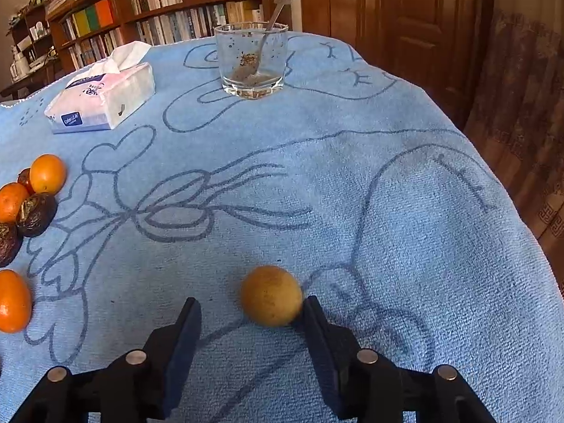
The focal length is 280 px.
### In a Ken Burns effect going from the tissue pack to the small brownish fruit at pixel (272, 296), does the view drift right or left?
A. right B. left
A

### Does moving the tissue pack a short way to the left in the image take it farther from the small brownish fruit at pixel (272, 296)?
A. yes B. no
A

### Measuring distance in pixels from the image's bottom edge, which of the tissue pack or the small brownish fruit at pixel (272, 296) is closer?
A. the tissue pack B. the small brownish fruit
B

